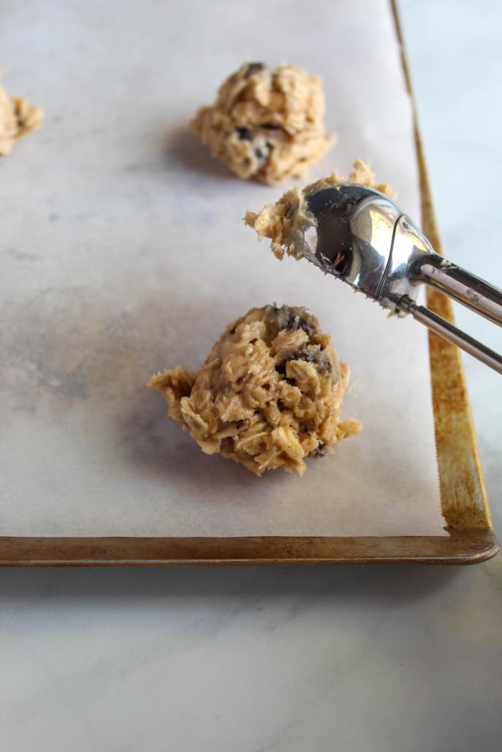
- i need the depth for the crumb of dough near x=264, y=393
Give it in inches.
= 13.3
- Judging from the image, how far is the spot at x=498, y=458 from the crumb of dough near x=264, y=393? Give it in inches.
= 3.1
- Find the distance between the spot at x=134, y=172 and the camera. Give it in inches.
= 17.2
